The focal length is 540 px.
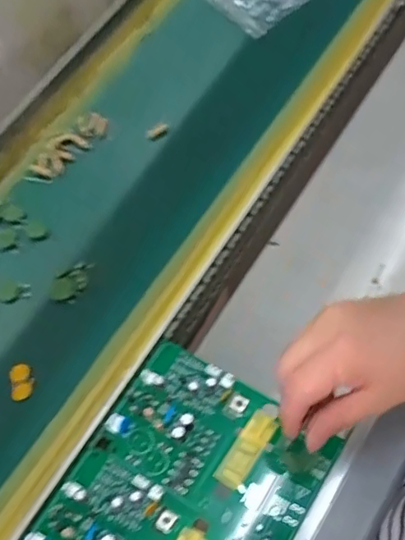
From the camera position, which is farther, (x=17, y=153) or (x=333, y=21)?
(x=333, y=21)

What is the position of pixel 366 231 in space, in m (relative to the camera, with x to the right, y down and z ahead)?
(0.173, -0.037, 0.568)

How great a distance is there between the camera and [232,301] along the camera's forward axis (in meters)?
0.541

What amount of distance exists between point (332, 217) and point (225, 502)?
327 millimetres

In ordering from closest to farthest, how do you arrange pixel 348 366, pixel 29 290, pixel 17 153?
1. pixel 348 366
2. pixel 29 290
3. pixel 17 153

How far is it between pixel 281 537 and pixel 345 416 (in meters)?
0.114

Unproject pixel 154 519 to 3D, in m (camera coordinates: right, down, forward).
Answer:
(-0.035, 0.173, 0.350)

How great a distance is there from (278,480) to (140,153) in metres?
0.304

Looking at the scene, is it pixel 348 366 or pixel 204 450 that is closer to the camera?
pixel 348 366

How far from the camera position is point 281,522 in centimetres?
34.3

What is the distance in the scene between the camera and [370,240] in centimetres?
56.4

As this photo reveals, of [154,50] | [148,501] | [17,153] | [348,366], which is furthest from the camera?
[154,50]

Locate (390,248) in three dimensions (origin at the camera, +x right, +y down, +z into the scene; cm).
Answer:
(19.6, -2.0, 55.8)

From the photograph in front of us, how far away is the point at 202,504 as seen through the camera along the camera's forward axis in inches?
13.98

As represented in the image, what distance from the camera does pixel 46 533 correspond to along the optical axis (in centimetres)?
35.0

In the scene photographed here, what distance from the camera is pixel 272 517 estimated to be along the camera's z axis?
34.5 centimetres

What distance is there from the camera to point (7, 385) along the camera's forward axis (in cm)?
40.3

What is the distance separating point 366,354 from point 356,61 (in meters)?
0.371

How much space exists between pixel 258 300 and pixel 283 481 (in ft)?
0.722

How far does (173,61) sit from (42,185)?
17.5 cm

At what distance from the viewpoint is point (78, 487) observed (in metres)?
0.365

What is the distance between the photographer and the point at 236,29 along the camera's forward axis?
57.3cm

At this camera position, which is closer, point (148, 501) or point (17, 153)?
point (148, 501)
